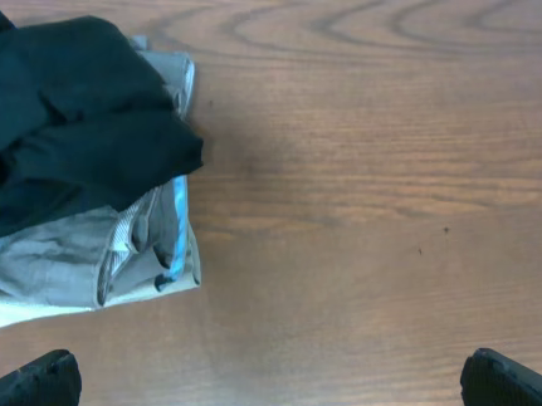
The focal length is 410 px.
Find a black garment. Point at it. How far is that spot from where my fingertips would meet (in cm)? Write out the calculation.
Where the fingertips would meet: at (269, 371), depth ≈ 9.5 cm
Black garment: at (28, 132), depth ≈ 25.7 cm
Ahead = object depth - fingertip depth = 25.7 - 9.5 = 16.2 cm
Right of the fingertips ≈ -15.5 cm
Down from the fingertips ≈ -9.3 cm
Distance = sqrt(ahead^2 + right^2 + down^2) = sqrt(16.2^2 + (-15.5)^2 + (-9.3)^2) = 24.3 cm
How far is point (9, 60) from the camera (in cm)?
27.3
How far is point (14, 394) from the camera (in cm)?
7.2
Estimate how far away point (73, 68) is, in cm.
29.6
